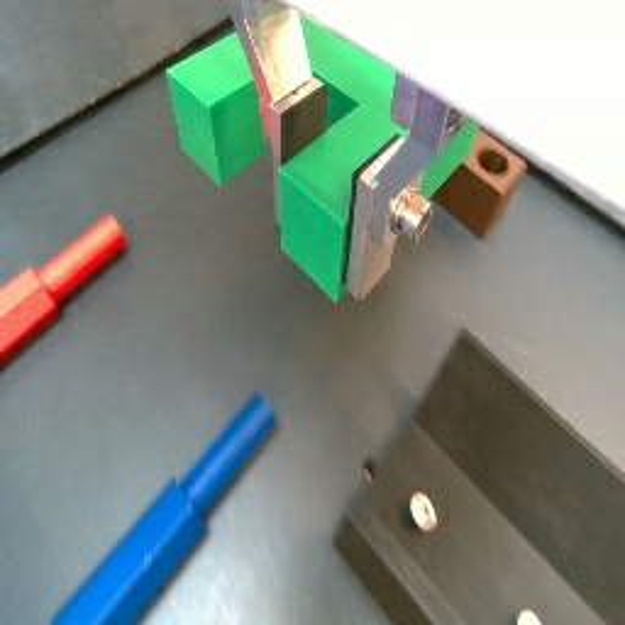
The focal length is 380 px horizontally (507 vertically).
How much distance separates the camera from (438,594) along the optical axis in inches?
4.55

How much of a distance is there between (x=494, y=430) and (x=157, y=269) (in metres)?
0.19

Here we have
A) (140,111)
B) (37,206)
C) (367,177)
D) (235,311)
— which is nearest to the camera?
(367,177)

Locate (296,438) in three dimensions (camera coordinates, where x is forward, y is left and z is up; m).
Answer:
(0.185, 0.004, -0.045)

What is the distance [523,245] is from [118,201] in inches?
10.27

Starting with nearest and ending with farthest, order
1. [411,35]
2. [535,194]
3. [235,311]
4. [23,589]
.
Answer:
1. [411,35]
2. [23,589]
3. [235,311]
4. [535,194]

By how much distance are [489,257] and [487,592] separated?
0.14 metres

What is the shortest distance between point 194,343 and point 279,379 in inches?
1.91

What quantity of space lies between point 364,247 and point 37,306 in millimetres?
170

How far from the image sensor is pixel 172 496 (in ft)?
0.50

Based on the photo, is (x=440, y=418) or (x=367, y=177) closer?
(x=367, y=177)

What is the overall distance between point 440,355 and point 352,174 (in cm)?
10.2

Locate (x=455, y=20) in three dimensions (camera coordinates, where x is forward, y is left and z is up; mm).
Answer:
(65, -26, 38)

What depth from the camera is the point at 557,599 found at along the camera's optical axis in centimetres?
15.4

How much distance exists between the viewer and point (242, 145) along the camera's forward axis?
0.19 m

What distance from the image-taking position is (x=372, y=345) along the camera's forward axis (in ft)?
0.68

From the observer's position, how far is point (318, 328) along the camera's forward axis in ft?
0.69

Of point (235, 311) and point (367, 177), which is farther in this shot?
point (235, 311)

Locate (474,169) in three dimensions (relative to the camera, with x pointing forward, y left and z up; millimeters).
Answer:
(224, -100, 65)

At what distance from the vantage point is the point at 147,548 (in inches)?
5.67

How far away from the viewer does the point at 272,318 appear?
0.697 ft

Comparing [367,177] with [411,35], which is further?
[367,177]

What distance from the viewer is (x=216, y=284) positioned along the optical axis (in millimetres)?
221
